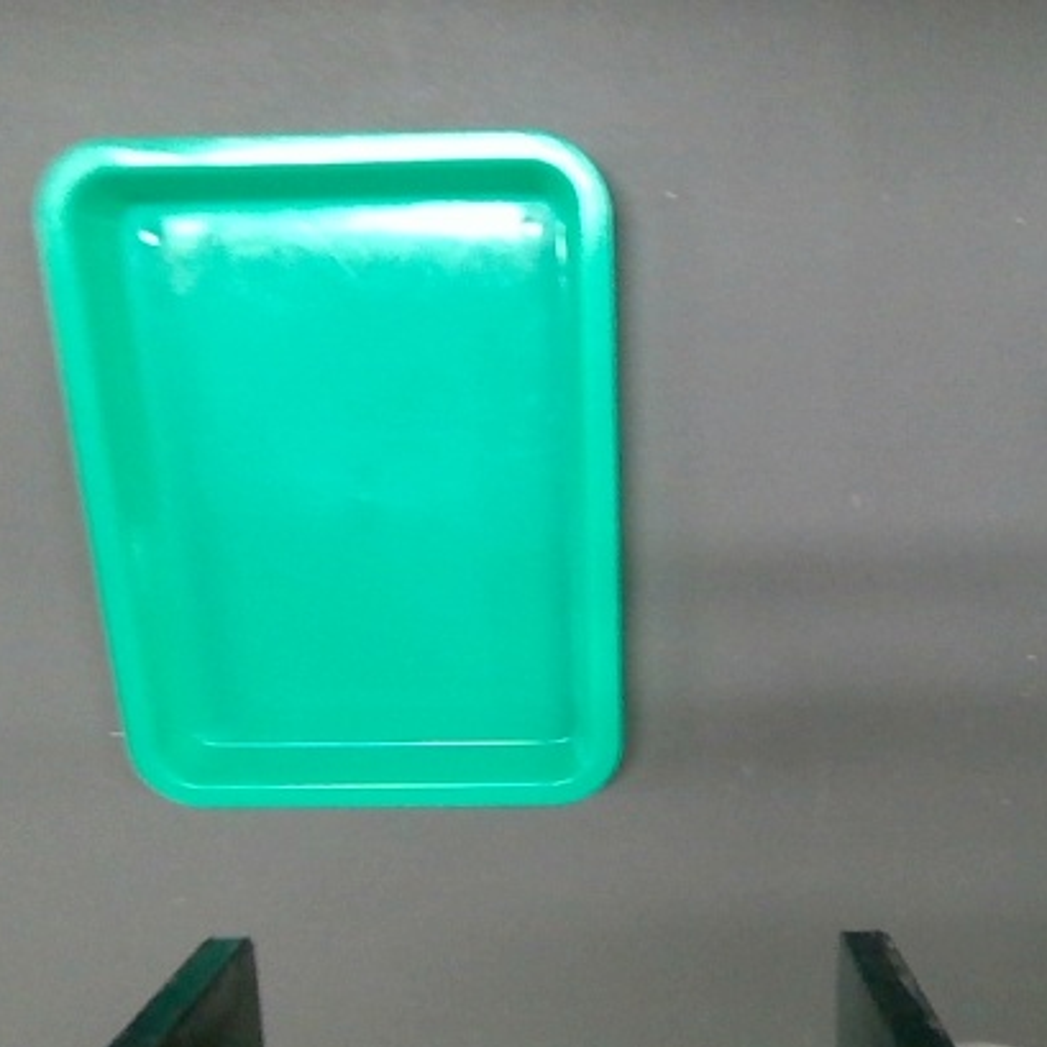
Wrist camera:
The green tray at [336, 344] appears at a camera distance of 49 centimetres.
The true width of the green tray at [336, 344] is 26 centimetres.
